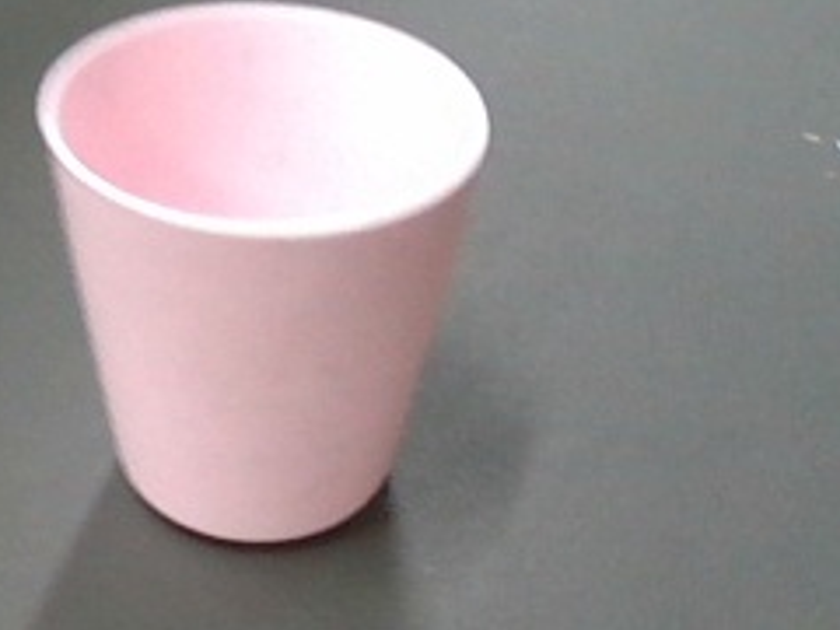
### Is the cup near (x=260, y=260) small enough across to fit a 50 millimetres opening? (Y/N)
N.

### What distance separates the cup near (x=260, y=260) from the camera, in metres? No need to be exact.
Maybe 0.21 metres.

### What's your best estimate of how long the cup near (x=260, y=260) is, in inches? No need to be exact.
Estimated 4 inches.

